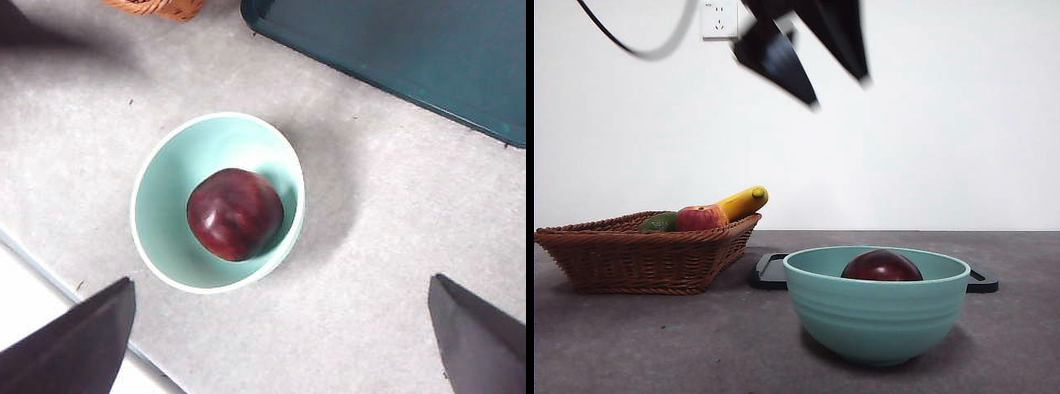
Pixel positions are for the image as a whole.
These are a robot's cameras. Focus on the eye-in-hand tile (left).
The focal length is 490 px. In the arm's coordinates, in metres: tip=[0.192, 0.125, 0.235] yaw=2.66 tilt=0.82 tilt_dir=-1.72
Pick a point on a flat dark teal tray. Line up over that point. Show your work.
Flat dark teal tray: pixel (448, 10)
Going straight down, the gripper lands at: (394, 345)
Gap right in the picture ≈ 0.059 m
Gap up in the picture ≈ 0.232 m
Picture right, in the arm's axes = (cos(yaw), sin(yaw)) = (cos(2.66), sin(2.66)) = (-0.886, 0.463)
Picture up, in the arm's axes = (-sin(yaw), cos(yaw)) = (-0.463, -0.886)
Move = gap right × picture right + gap up × picture up = 0.059 × (-0.886, 0.463) + 0.232 × (-0.463, -0.886) = (-0.160, -0.178) m
New position = tip + move = (0.192, 0.125) + (-0.160, -0.178) = (0.032, -0.053) m
Distance to move = √((-0.160)² + (-0.178)²) = 0.239 m
Lined up before moving (within 0.02 m)? 0.239 ≥ 0.02, so no
